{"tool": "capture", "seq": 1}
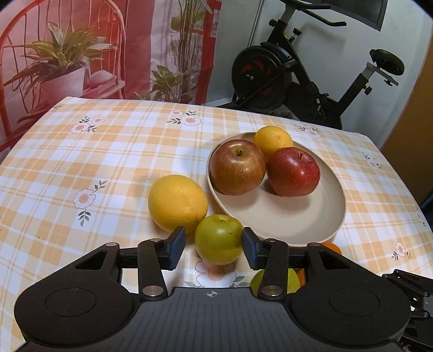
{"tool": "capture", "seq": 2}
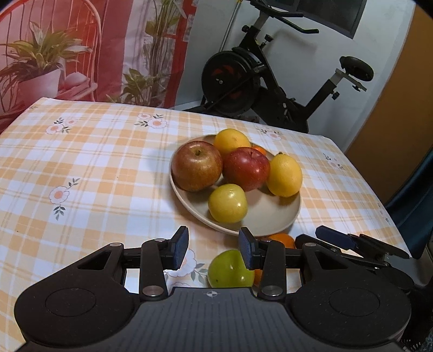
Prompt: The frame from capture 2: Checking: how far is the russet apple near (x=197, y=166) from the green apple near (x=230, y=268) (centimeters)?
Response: 12.0

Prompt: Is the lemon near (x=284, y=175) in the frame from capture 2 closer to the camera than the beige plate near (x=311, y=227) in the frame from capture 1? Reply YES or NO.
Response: NO

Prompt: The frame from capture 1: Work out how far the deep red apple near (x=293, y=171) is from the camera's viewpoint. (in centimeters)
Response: 21.6

